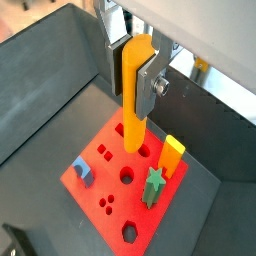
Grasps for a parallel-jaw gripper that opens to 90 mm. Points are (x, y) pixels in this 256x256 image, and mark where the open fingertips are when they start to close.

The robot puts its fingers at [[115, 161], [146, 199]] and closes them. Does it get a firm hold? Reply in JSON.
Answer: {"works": false, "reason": "slips"}

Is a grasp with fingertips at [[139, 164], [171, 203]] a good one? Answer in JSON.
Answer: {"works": true}

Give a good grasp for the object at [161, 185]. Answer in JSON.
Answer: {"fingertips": [[140, 176], [167, 195]]}

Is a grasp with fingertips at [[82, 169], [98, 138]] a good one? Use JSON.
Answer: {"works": false, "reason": "finger_hits_object"}

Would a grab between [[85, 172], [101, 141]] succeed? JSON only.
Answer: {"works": false, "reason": "finger_hits_object"}

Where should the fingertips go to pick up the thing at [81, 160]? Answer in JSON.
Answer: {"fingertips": [[78, 181], [91, 165]]}

